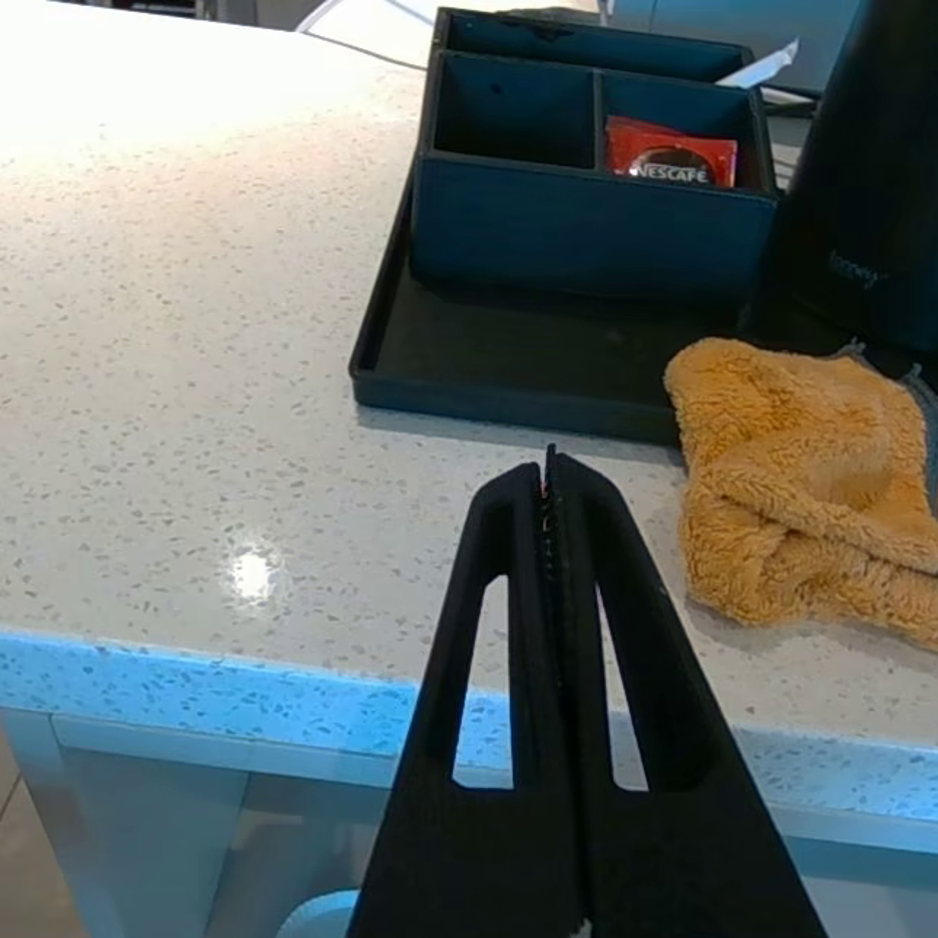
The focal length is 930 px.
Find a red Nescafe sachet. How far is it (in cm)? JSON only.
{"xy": [661, 155], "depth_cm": 44.0}
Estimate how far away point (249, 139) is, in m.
0.532
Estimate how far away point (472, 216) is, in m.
0.405
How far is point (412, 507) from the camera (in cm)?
31.3
